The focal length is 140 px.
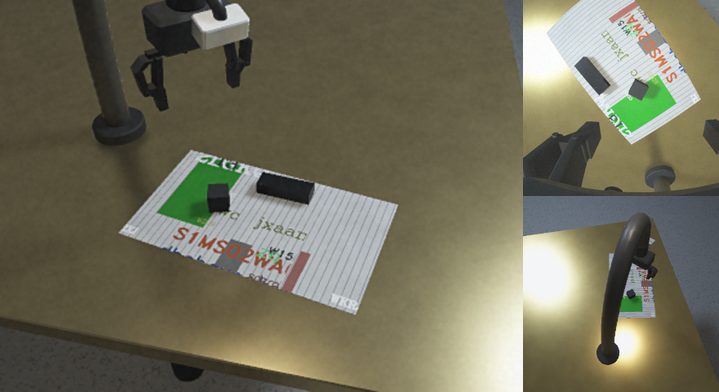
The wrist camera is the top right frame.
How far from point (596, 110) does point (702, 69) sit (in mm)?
257

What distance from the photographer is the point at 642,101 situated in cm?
29.6

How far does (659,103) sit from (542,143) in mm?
258

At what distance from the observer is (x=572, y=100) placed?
31.4cm

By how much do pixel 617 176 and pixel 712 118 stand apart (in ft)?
1.04

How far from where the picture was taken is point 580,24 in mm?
263

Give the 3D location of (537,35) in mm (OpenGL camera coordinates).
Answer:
(-213, 152, -280)

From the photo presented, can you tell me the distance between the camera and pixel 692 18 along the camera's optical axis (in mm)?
233

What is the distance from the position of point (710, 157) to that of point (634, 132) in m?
0.25

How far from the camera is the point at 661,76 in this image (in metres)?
0.28

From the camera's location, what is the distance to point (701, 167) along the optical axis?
1.102ft

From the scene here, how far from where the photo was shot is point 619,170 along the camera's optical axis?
362mm

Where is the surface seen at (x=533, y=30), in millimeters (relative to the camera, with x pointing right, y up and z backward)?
(-226, 168, -276)

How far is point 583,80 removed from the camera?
0.30m

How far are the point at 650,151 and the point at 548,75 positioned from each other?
31.6cm

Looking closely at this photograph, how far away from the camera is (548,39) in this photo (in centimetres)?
28.0

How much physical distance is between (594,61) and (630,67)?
78 mm

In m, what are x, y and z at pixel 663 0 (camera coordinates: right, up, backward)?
(0.083, 0.207, -0.230)
